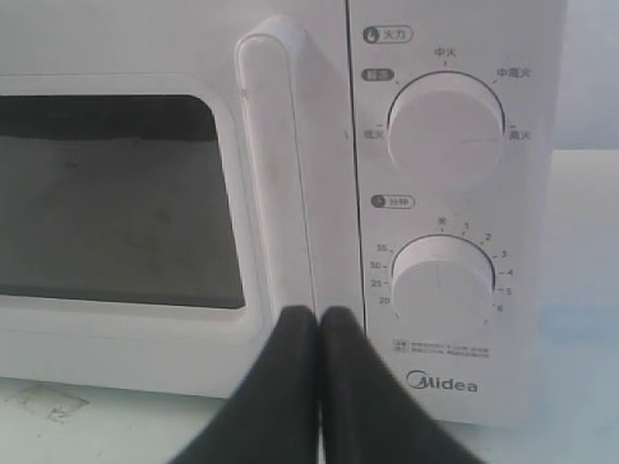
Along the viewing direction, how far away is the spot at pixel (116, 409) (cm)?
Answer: Roughly 40.6 centimetres.
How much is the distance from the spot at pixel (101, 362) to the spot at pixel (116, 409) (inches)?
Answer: Roughly 1.6 inches.
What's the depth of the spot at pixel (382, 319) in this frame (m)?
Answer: Roughly 0.312 metres.
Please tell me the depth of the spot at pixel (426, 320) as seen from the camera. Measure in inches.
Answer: Roughly 11.4 inches.
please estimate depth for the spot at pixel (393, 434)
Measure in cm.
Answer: Roughly 7.7 centimetres.
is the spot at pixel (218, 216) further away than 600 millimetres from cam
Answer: No.
